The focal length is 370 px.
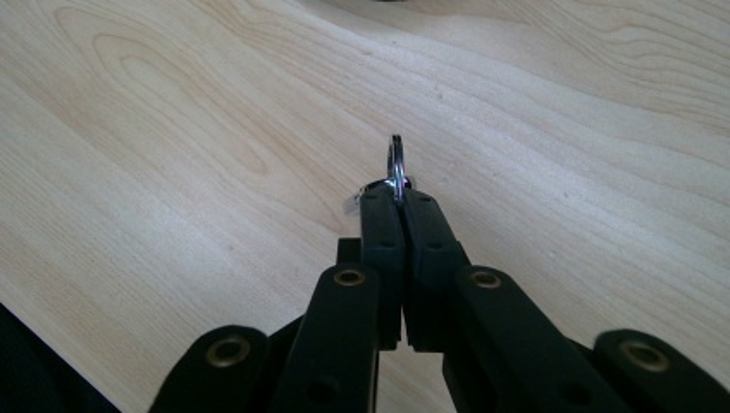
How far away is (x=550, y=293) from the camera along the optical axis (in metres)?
0.167

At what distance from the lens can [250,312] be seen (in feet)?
0.584

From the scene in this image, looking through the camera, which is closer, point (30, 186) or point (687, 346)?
point (687, 346)

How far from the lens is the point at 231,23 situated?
0.195 m

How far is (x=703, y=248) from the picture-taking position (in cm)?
16.3

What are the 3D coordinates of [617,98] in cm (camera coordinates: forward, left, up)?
(17.3, -11.8, 5.1)

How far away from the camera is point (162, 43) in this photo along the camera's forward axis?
0.198 metres

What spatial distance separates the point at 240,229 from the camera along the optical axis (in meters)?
0.183

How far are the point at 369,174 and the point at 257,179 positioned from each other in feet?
0.182

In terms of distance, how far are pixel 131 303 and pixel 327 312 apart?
0.164 meters

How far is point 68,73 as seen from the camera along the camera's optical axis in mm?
201

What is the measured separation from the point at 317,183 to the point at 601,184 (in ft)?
0.432

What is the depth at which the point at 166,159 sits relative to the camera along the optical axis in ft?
0.625

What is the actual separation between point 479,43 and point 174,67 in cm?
15.7

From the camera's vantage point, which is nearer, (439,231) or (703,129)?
(439,231)

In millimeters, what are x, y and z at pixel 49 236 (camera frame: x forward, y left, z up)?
(192, 162, -15)

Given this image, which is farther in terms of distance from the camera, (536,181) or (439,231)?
(536,181)

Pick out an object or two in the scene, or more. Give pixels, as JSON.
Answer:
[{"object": "ring", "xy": [396, 160]}]
